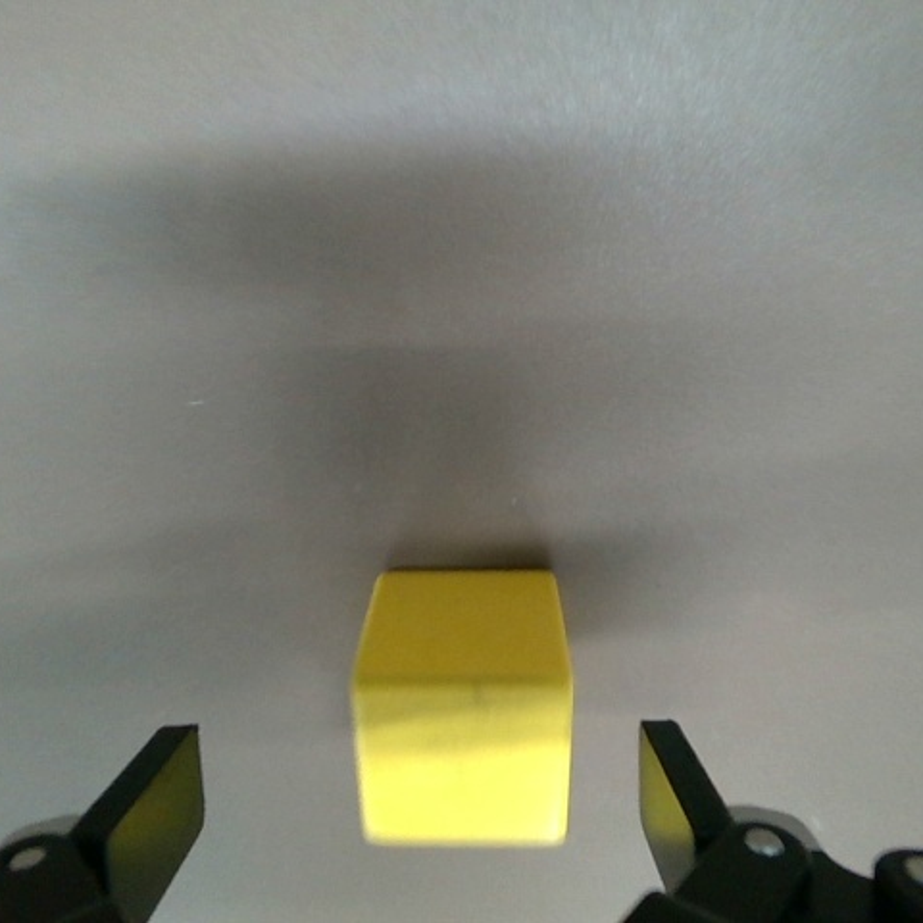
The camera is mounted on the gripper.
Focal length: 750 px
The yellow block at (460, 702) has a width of 50 millimeters.
